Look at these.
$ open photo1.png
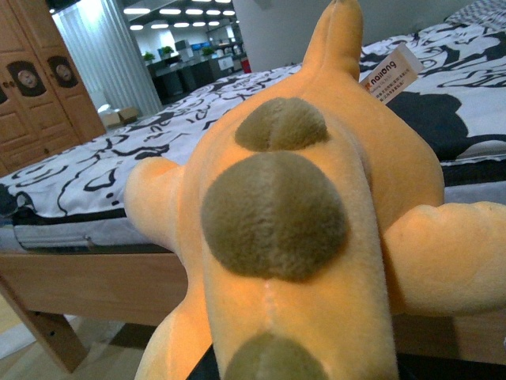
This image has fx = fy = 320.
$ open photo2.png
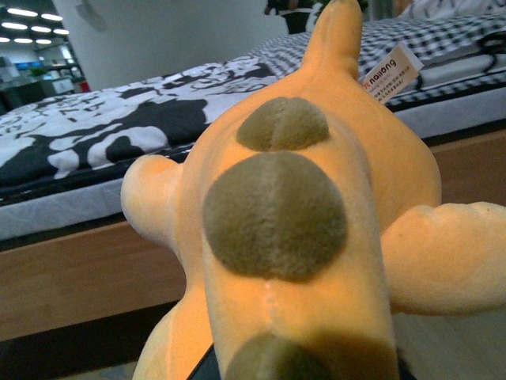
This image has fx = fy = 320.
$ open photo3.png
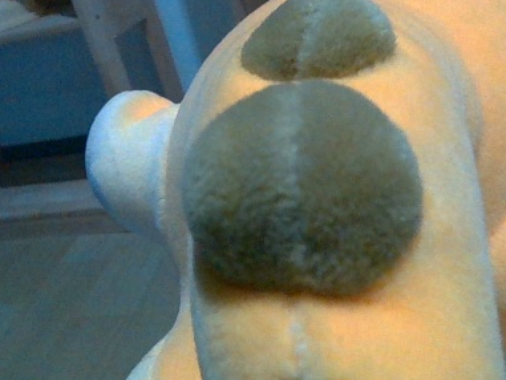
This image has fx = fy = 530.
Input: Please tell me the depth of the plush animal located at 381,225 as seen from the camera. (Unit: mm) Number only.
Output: 55
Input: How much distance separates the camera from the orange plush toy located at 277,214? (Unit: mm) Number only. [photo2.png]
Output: 55
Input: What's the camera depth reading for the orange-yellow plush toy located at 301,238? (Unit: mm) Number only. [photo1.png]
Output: 54
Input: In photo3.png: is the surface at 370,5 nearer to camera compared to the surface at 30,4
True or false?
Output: true
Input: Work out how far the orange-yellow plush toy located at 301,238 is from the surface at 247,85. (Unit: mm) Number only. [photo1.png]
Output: 1165
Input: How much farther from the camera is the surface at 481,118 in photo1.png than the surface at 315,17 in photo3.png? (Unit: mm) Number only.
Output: 243
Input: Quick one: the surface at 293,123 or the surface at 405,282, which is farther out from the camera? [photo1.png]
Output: surface at 405,282
